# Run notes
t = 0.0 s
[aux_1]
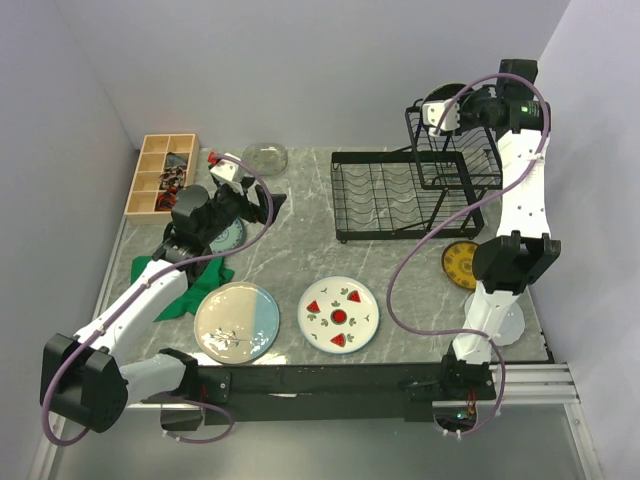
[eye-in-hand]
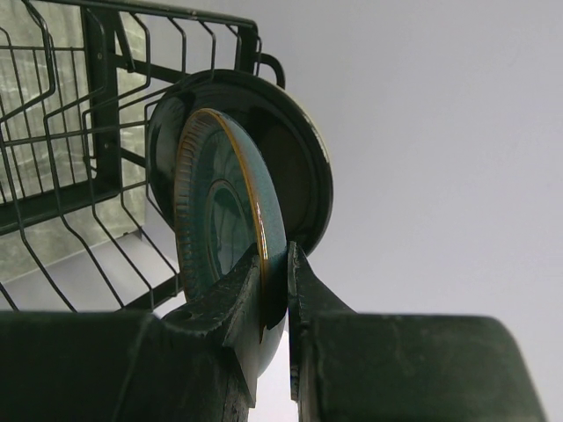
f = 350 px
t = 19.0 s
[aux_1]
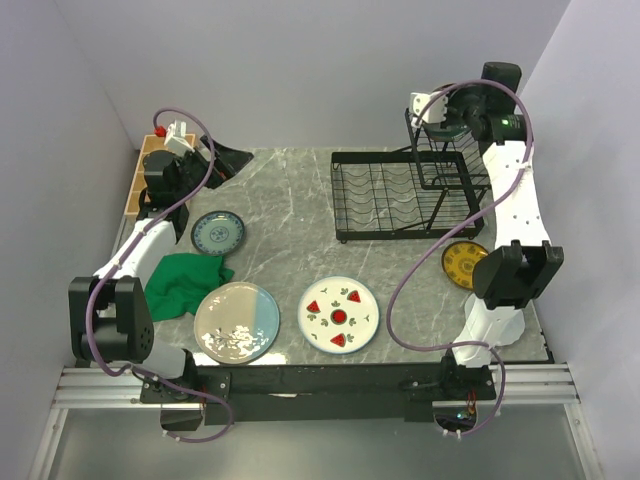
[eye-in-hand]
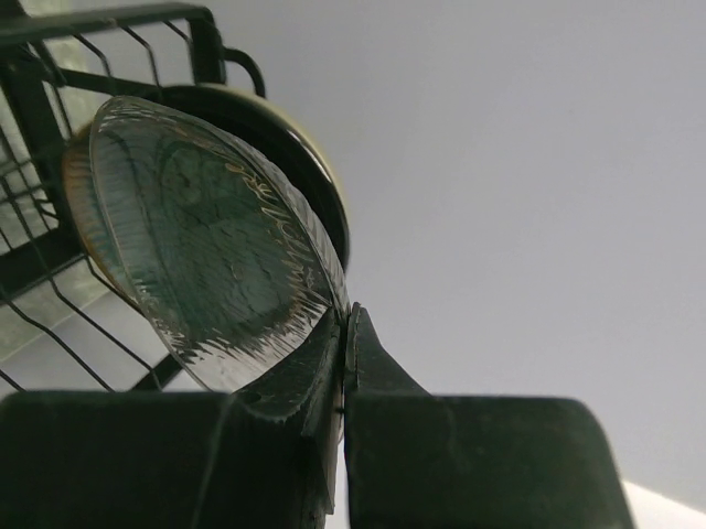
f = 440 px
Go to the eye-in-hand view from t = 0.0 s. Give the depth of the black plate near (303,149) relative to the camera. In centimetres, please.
In camera coordinates, the black plate near (303,149) has a depth of 21.3 centimeters.
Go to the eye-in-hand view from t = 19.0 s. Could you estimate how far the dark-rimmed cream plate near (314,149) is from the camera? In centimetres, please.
The distance from the camera to the dark-rimmed cream plate near (314,149) comes out to 21.2 centimeters.
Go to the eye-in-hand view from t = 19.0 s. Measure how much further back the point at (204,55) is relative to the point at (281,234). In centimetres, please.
Depth-wise, the point at (204,55) exceeds the point at (281,234) by 6.6 centimeters.
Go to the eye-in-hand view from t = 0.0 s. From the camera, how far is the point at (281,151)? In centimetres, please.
Measured from the camera, the point at (281,151) is 22.1 centimeters away.
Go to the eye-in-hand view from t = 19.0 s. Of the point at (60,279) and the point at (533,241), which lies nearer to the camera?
Between the point at (60,279) and the point at (533,241), the one that comes first in depth is the point at (533,241).
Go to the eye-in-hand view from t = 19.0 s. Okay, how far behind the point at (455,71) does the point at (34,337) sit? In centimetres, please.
The point at (34,337) is more remote from the camera than the point at (455,71) by 16.2 centimeters.
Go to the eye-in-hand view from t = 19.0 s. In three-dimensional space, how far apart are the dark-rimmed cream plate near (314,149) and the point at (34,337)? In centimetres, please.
The straight-line distance between the dark-rimmed cream plate near (314,149) and the point at (34,337) is 42.0 centimeters.
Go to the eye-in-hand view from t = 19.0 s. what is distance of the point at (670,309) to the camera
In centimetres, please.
The estimated depth of the point at (670,309) from the camera is 31.0 centimeters.
